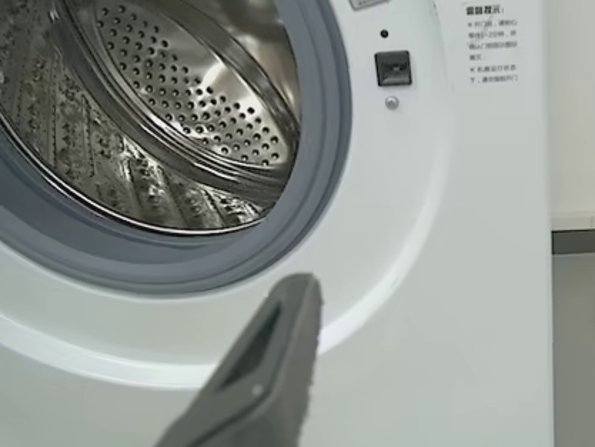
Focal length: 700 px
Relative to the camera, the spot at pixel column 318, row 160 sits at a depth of 20 inches.
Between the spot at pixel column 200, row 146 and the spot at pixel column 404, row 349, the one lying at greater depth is the spot at pixel column 200, row 146.
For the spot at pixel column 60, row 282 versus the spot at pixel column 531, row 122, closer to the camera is the spot at pixel column 531, row 122.
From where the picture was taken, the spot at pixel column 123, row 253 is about 24 inches away.
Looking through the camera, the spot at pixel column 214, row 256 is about 22 inches away.
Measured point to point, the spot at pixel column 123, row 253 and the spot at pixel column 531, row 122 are 14 inches apart.
